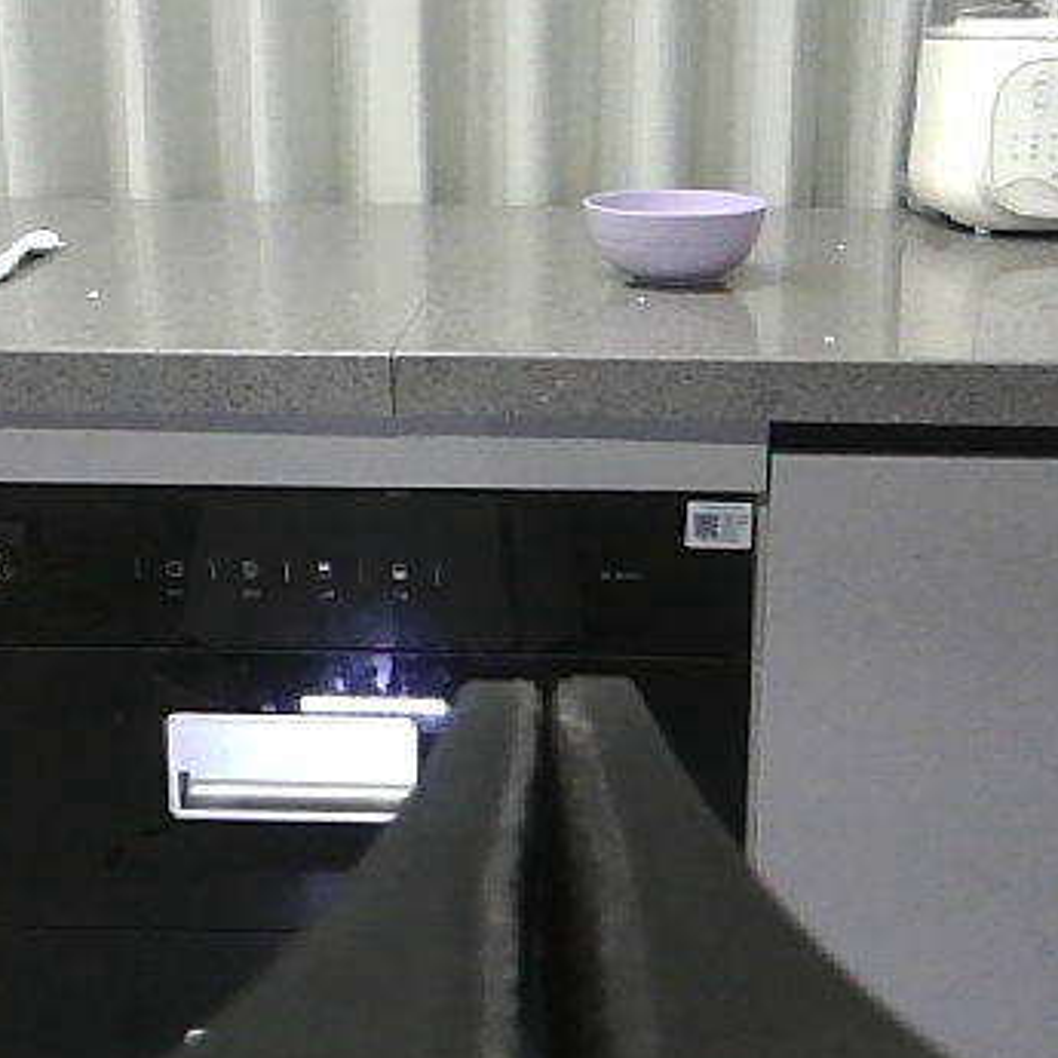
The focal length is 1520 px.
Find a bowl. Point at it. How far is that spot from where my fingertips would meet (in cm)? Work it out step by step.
Where the fingertips would meet: pixel (551, 793), depth ~ 12.0 cm
Bowl: pixel (670, 237), depth ~ 106.3 cm
Ahead = object depth - fingertip depth = 106.3 - 12.0 = 94.3 cm
Right of the fingertips ~ 8.4 cm
Down from the fingertips ~ -15.2 cm
Distance = sqrt(ahead**2 + right**2 + down**2) = sqrt(94.3**2 + 8.4**2 + (-15.2)**2) = 95.9 cm
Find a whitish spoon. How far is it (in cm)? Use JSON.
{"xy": [38, 243], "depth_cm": 121.6}
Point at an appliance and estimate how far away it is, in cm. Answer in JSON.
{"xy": [1047, 38], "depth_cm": 126.1}
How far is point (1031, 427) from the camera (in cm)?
90.7
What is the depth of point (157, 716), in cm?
99.9
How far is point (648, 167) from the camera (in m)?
1.514
